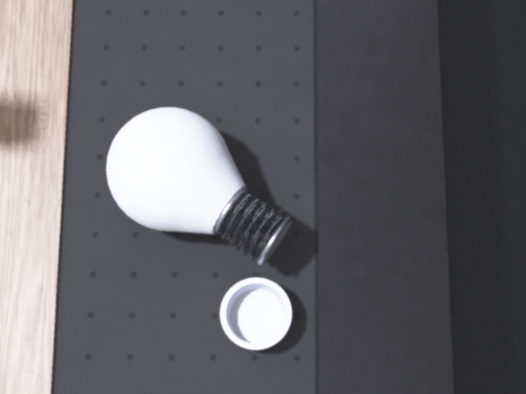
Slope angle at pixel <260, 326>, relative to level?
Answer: About 0°
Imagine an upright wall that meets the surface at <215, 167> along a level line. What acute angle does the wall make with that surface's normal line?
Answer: About 40°
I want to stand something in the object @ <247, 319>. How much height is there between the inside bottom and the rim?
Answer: About 1.2 centimetres
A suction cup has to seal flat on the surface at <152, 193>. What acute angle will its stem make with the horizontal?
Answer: About 53°
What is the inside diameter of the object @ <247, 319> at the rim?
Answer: About 2.7 centimetres
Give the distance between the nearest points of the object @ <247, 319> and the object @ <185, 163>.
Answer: About 0.7 centimetres
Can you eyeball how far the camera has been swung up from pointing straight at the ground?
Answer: About 14°
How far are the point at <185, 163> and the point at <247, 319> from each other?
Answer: About 8.2 centimetres
